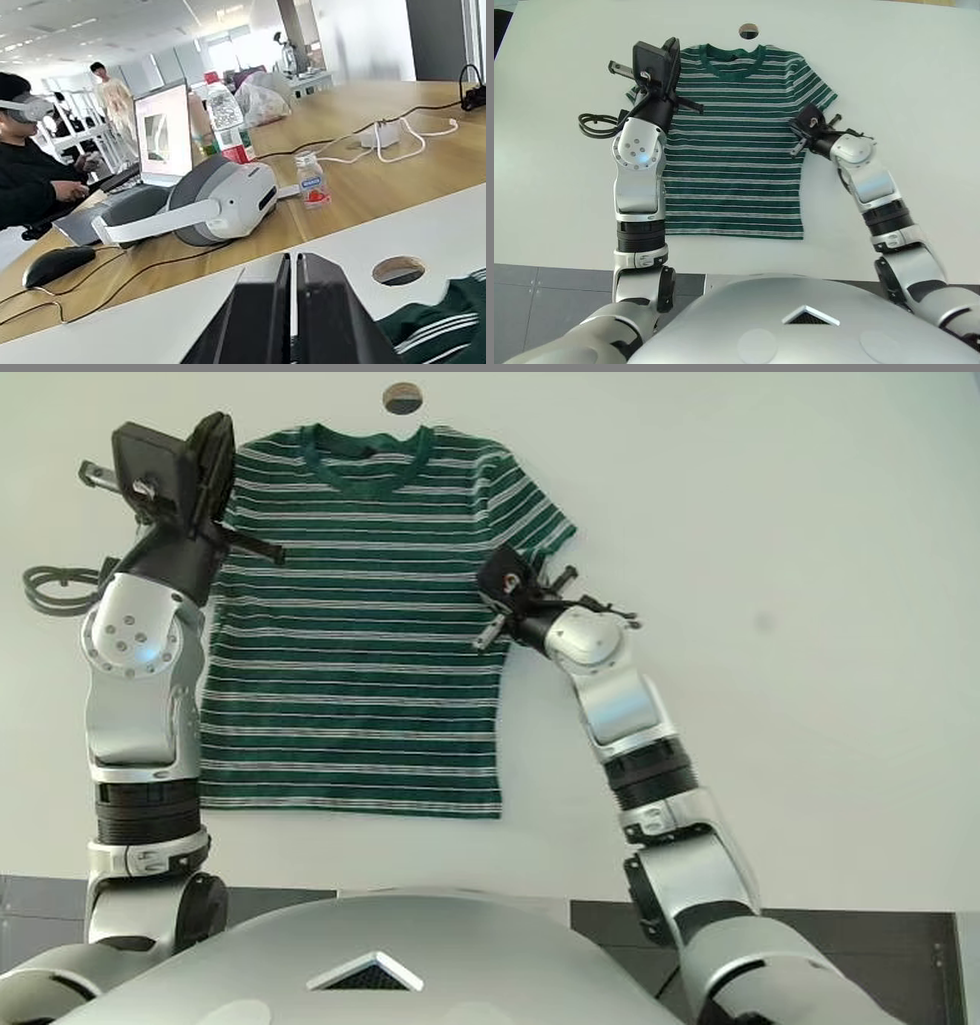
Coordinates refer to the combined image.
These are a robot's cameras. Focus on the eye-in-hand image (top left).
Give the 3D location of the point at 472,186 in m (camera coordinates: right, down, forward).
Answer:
(0.288, 0.002, 0.442)

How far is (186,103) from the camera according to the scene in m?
0.823

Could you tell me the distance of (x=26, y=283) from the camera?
62.9 centimetres

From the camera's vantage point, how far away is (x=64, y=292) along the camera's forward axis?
1.881 ft

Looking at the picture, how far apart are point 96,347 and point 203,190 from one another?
0.218m

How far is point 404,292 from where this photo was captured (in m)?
0.299

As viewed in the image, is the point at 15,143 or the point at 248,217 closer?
the point at 248,217

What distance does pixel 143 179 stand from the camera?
1007mm

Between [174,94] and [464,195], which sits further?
[174,94]

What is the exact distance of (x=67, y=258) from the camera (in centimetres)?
66.2

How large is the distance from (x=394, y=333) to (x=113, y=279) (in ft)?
1.392

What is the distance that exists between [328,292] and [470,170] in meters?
0.513

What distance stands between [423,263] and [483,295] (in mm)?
77

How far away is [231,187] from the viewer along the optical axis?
0.506 m

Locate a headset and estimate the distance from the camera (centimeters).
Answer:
(208, 202), 49.1 centimeters

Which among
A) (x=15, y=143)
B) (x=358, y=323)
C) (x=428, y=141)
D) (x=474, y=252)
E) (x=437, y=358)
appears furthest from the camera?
(x=15, y=143)

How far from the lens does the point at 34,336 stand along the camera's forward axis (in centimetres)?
47.3

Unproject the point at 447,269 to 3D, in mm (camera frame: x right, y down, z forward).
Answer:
(181, 76, 306)
